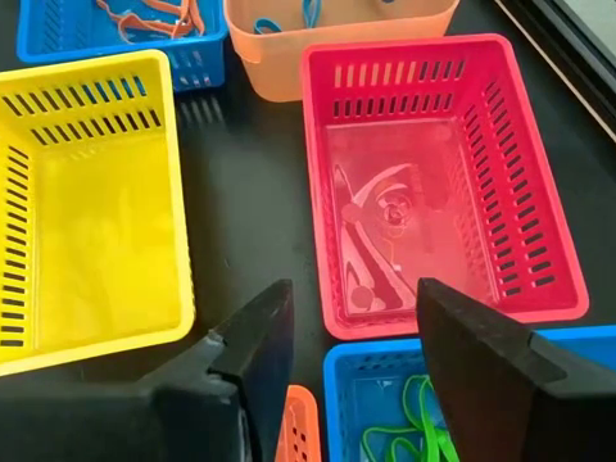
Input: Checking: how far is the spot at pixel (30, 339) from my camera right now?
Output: 220 millimetres
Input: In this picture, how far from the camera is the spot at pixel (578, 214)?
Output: 251 millimetres
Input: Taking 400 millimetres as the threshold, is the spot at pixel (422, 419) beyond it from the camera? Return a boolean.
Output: false
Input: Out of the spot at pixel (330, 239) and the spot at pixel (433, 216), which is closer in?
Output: the spot at pixel (330, 239)
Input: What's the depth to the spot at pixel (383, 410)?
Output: 212 millimetres
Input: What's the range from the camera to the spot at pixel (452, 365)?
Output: 83 millimetres
